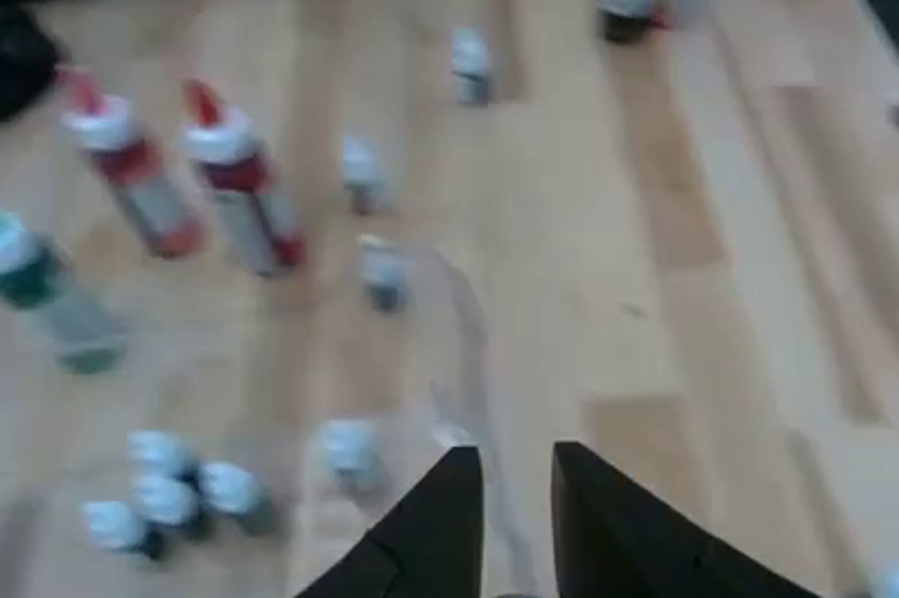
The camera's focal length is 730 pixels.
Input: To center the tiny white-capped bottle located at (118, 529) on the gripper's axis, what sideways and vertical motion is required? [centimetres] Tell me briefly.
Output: It's 15.4 cm to the left and 11.9 cm down.
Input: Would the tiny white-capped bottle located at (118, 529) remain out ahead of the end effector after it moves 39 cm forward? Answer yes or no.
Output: No
